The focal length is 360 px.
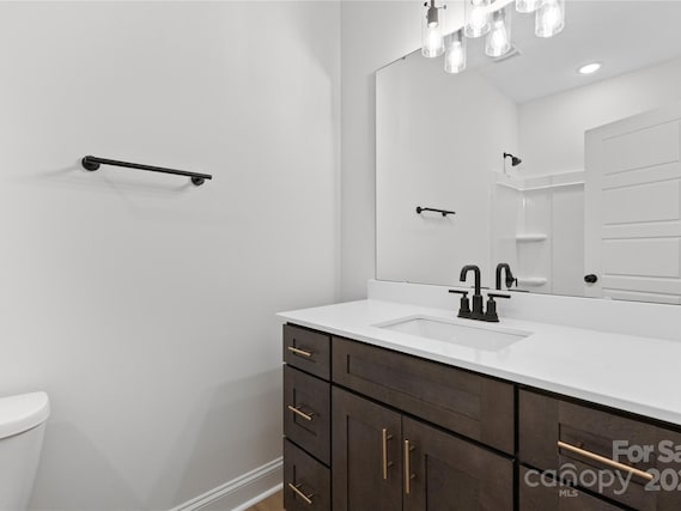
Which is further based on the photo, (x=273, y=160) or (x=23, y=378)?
(x=273, y=160)

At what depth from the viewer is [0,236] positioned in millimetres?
1091

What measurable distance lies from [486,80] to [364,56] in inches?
28.5

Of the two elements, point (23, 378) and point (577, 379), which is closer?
point (577, 379)

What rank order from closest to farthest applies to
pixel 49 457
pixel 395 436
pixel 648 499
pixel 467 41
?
pixel 648 499
pixel 395 436
pixel 49 457
pixel 467 41

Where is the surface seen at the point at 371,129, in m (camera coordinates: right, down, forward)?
(0.16, -0.64, 1.85)

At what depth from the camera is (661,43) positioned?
1.02 metres

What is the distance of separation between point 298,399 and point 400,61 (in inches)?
61.0

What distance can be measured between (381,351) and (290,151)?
1134 mm

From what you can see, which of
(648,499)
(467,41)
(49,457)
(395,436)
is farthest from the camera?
(467,41)

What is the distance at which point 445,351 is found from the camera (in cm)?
91

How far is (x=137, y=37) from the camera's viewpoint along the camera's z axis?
1332 mm

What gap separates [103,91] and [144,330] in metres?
0.84

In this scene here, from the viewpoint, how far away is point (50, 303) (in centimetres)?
117

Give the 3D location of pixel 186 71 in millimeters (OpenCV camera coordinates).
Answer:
(-600, -720, 1446)

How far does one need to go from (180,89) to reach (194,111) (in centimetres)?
9

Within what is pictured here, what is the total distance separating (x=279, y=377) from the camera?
1.77 m

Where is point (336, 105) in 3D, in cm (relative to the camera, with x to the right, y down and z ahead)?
(-2, -82, 199)

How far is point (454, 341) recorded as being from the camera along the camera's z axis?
1.31 metres

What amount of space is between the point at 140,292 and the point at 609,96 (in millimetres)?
1702

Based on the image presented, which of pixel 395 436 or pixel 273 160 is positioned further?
pixel 273 160

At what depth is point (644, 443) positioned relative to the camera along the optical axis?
598mm

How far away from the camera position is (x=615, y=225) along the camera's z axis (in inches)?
42.9
